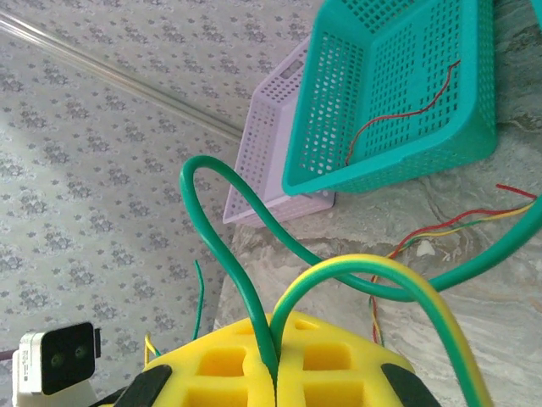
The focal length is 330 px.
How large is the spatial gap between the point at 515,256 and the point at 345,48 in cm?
41.0

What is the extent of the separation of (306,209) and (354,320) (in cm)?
19.3

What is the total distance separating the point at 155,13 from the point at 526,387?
2.484ft

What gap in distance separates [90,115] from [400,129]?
679 millimetres

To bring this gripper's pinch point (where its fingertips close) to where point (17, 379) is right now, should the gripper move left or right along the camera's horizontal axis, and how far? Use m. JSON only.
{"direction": "left", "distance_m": 0.174}

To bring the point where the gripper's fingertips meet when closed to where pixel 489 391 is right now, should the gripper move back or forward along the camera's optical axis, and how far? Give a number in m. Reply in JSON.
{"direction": "forward", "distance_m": 0.169}

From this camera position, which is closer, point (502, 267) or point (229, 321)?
point (502, 267)

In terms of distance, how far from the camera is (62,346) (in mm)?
235

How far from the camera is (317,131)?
1.601 ft

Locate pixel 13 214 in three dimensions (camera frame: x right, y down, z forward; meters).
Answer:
(-0.508, 0.020, 0.644)

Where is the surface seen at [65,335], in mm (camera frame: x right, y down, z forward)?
(-151, 96, 239)

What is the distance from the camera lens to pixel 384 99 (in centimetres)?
48.7

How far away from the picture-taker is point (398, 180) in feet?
1.30

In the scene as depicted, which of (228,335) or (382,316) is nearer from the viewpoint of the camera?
(228,335)

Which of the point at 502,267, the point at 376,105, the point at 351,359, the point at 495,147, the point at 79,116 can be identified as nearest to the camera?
the point at 351,359

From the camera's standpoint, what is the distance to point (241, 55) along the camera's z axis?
2.276 feet

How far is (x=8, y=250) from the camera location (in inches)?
24.70

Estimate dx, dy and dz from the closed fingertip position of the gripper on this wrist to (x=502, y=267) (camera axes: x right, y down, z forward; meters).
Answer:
(0.199, 0.020, 0.191)

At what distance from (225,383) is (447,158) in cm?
32.6

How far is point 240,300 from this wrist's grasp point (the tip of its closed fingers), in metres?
0.60

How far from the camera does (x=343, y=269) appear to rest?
66mm

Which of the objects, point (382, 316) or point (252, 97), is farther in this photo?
point (252, 97)

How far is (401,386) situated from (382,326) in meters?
0.34

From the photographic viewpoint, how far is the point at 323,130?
489 mm

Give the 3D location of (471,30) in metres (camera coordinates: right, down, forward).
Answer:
(0.160, -0.140, 0.263)

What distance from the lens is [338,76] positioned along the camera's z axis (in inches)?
20.62

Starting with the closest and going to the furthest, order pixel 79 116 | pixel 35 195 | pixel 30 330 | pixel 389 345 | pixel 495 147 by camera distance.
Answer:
pixel 495 147, pixel 389 345, pixel 30 330, pixel 35 195, pixel 79 116
